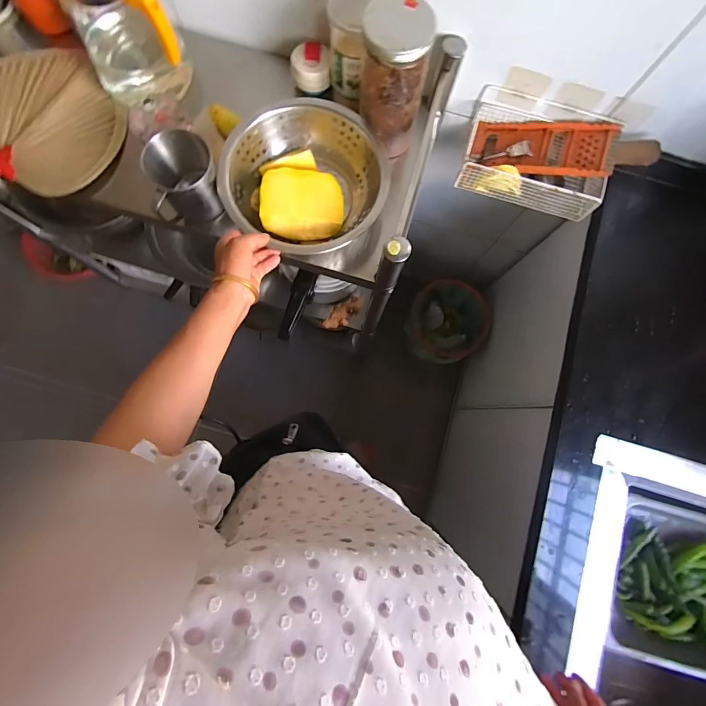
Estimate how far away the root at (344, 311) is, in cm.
96.8
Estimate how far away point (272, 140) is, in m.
0.568
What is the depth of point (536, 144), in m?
0.653
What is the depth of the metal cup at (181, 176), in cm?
58.0
